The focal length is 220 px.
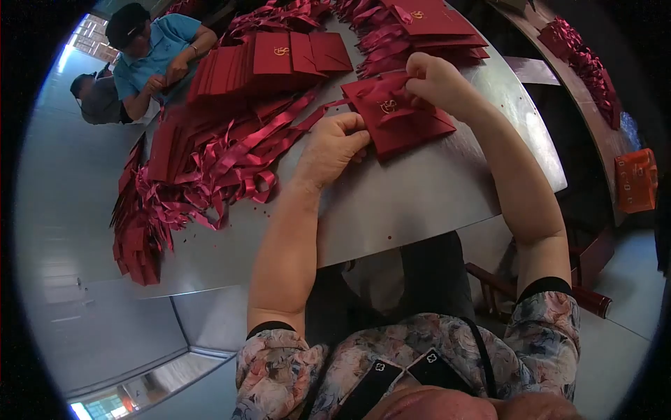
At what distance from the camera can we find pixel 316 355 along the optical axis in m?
0.269

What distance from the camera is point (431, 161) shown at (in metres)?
0.301

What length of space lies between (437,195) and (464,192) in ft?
0.153

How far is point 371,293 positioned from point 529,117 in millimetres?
934

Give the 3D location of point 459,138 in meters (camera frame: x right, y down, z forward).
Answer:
(0.181, -0.132, 0.284)

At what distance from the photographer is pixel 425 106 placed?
275 mm

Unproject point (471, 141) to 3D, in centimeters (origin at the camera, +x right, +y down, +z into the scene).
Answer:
(20.4, -12.8, 28.2)

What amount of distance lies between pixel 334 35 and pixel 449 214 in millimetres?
445

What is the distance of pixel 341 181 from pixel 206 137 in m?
0.293

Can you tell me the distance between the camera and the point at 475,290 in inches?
33.99

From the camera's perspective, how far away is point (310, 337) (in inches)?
26.67

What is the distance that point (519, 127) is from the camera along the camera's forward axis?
257 mm

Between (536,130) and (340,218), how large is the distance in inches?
15.91

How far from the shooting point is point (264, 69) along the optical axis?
0.917 ft

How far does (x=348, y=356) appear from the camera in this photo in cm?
26.3

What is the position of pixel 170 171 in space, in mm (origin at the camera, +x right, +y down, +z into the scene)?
(-410, -122, 376)

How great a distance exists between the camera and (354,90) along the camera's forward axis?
282 millimetres
